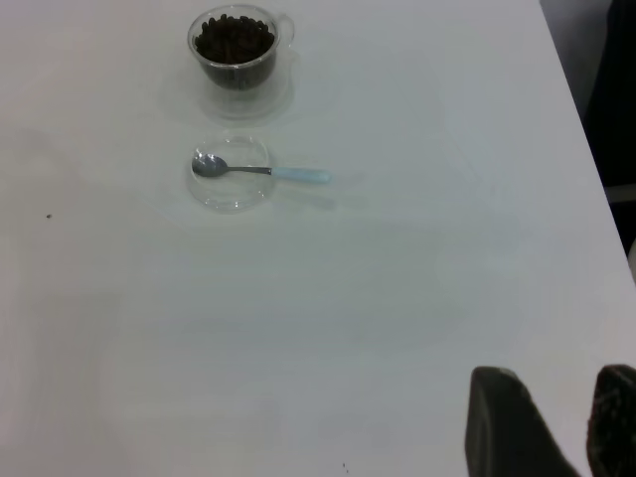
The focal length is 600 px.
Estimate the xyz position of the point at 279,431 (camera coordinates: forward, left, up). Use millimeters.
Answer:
(456, 25, -141)

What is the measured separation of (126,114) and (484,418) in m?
0.59

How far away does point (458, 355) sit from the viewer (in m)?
0.48

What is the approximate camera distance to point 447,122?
60.7 cm

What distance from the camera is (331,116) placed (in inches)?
24.29

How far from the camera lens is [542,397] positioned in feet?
1.52

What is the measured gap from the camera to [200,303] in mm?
513

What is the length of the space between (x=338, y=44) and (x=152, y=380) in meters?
0.41

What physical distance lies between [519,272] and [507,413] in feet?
1.45

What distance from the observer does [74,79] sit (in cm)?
65.5

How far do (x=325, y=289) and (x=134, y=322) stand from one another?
162 mm

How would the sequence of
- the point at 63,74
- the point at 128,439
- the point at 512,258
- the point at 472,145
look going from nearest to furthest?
the point at 128,439
the point at 512,258
the point at 472,145
the point at 63,74

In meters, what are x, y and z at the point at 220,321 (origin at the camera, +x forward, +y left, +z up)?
(0.504, 0.077, -0.065)

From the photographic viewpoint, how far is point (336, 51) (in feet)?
2.18

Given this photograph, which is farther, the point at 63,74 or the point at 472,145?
the point at 63,74

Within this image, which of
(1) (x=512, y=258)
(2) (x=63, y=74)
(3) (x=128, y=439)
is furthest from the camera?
(2) (x=63, y=74)

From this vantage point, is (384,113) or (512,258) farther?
(384,113)

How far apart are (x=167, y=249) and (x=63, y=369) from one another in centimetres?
12.9

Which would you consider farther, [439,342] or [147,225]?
[147,225]

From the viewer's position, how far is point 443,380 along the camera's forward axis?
1.549 feet

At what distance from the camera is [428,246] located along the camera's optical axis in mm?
535

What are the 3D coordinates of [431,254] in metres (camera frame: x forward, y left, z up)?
(0.530, -0.104, -0.010)

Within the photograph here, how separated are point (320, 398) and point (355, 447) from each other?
44 millimetres
